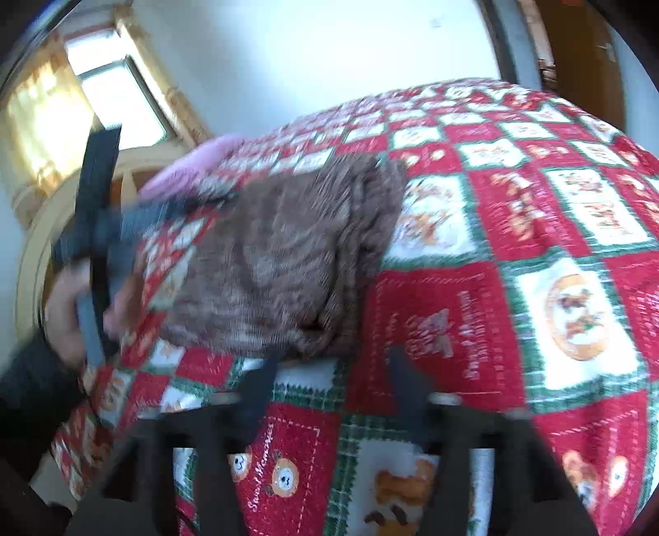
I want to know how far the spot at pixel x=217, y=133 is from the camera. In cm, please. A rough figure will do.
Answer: About 185 cm
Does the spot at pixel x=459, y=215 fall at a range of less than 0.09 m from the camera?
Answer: Nope
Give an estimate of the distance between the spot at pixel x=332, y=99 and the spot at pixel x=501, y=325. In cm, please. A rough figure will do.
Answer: About 210 cm
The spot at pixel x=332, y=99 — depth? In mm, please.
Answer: About 1612 mm
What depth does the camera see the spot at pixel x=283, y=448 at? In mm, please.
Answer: About 116 mm
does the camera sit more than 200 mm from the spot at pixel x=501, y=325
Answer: Nope
